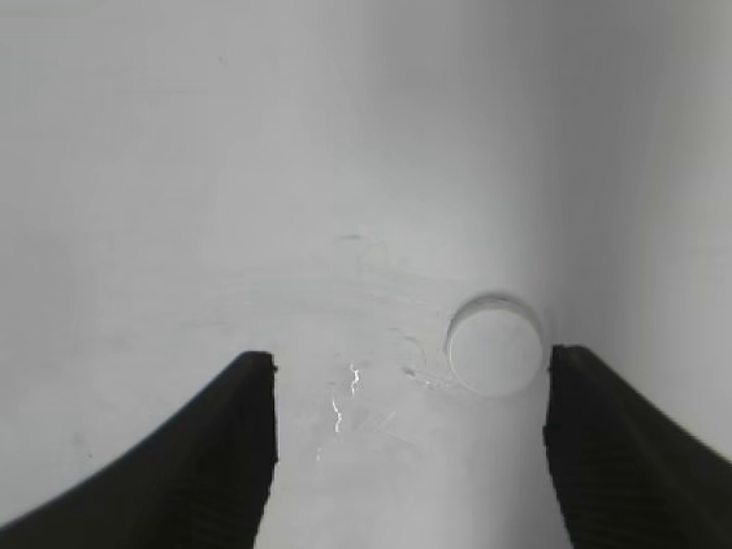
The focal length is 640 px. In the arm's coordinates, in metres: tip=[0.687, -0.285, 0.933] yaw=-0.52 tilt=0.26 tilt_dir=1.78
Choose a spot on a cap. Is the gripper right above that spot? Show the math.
Cap: pixel (496, 349)
Where the gripper would land: (465, 249)
Offset right in the picture: about 0.013 m
Offset up in the picture: about -0.041 m
Picture right, in the arm's axes = (cos(yaw), sin(yaw)) = (cos(-0.52), sin(-0.52)) = (0.868, -0.497)
Picture up, in the arm's axes = (-sin(yaw), cos(yaw)) = (0.497, 0.868)
Move = offset right * picture right + offset up * picture up = 0.013 * (0.868, -0.497) + (-0.041) * (0.497, 0.868) = (-0.009, -0.042) m
Goal = tip + move = (0.687, -0.285) + (-0.009, -0.042) = (0.678, -0.327) m
Distance to move = sqrt((-0.009)^2 + (-0.042)^2) = 0.043 m
Lined up (within 0.02 m)? 0.043 >= 0.02, so no
